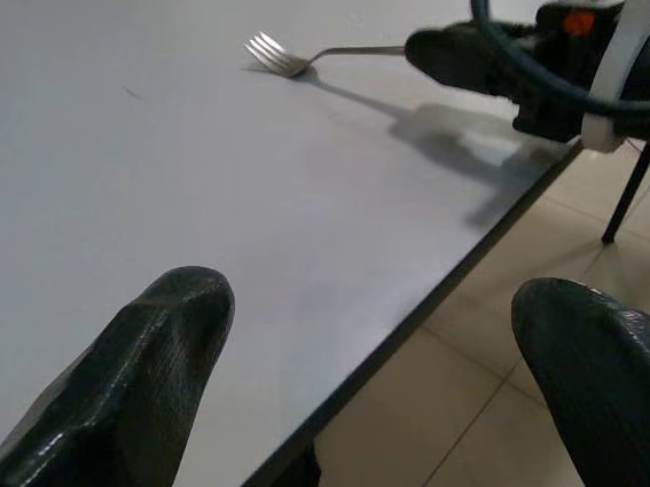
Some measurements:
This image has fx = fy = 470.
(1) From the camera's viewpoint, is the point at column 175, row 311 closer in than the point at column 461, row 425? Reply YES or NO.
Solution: YES
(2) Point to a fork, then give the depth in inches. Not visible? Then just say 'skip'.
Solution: column 291, row 60, 13.7 inches
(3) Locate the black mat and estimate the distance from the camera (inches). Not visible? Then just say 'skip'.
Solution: skip
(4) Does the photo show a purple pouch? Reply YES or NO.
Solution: NO
